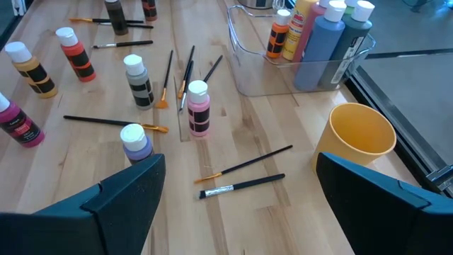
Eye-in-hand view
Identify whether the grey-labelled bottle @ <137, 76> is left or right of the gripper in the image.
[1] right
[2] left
2

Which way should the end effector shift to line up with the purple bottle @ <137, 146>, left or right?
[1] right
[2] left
2

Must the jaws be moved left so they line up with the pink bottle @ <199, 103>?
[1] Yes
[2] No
1

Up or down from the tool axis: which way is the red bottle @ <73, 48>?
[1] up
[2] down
1

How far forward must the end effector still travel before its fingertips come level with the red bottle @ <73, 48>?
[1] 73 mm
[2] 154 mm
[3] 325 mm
3

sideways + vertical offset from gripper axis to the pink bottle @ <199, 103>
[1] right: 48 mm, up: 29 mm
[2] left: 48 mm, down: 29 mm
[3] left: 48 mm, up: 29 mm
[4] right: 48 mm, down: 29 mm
2

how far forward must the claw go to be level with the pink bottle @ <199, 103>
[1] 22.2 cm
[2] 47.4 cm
1

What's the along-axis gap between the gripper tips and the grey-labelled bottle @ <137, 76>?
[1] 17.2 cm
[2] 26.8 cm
2

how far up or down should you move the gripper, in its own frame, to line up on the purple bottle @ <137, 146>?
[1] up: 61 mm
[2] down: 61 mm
2

